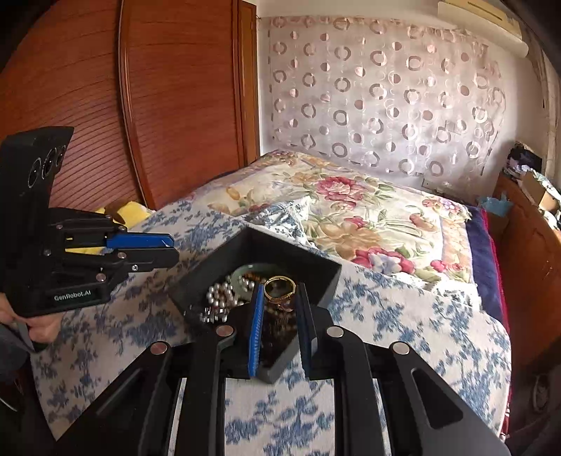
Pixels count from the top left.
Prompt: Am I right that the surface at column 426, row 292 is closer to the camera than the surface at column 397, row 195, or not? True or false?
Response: True

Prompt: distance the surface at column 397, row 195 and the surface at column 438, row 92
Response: 1154 millimeters

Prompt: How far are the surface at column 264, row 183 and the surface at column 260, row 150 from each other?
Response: 1447 millimeters

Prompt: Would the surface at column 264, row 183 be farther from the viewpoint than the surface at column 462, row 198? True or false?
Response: False

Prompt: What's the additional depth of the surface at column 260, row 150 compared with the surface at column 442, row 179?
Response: 852 millimeters

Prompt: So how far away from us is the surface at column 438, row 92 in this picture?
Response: 1086 millimeters

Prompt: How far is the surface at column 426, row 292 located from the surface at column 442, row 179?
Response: 1859 millimeters

